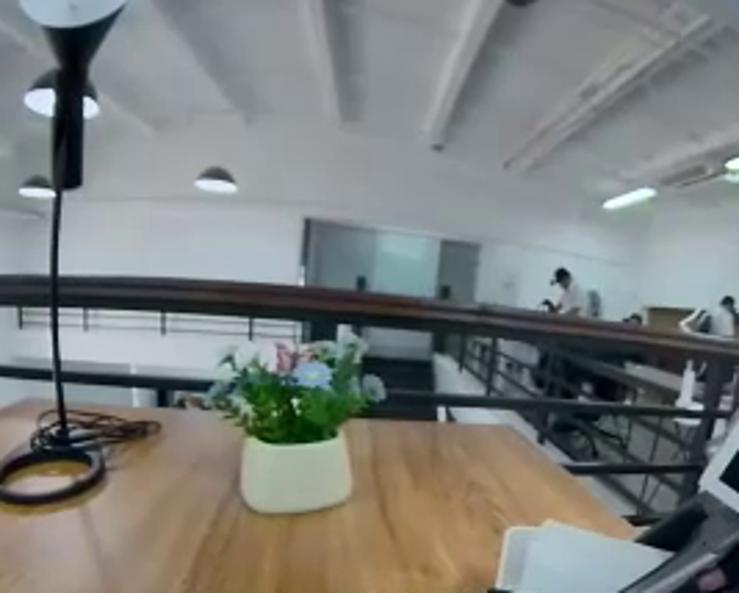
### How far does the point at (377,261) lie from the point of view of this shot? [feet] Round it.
21ft

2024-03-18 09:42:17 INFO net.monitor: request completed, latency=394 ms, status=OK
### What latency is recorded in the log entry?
394 ms

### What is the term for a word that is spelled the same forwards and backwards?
Such a word is called a palindrome.

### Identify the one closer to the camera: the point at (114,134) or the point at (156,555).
the point at (156,555)

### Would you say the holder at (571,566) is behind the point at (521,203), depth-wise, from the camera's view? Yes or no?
no

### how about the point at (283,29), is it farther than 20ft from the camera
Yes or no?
no

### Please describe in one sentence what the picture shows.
The picture shows a pale pot of colourful flowers and a black lamp on a table beside a railing, with people working in a bright indoor space beyond.

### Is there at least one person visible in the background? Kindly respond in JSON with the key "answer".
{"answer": "yes"}

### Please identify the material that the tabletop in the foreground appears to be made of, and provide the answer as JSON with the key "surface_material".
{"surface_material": "wood"}

